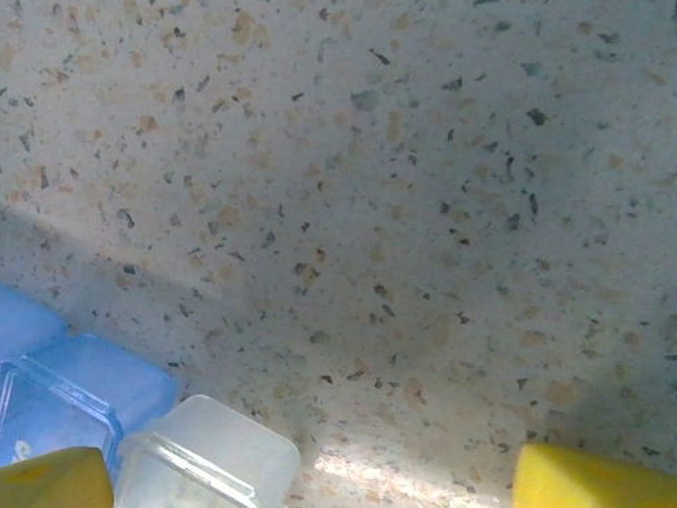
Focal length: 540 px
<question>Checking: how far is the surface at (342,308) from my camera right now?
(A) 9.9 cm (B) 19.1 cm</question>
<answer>(A) 9.9 cm</answer>
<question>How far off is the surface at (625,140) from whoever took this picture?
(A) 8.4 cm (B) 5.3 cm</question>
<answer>(A) 8.4 cm</answer>
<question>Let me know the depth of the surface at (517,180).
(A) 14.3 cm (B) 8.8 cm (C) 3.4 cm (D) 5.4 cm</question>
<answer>(B) 8.8 cm</answer>
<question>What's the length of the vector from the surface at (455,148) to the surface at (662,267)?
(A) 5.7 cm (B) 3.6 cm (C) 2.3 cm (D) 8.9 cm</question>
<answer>(B) 3.6 cm</answer>
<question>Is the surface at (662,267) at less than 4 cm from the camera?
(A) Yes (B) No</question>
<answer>(B) No</answer>
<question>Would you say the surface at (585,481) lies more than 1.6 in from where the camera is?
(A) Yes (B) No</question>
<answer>(A) Yes</answer>
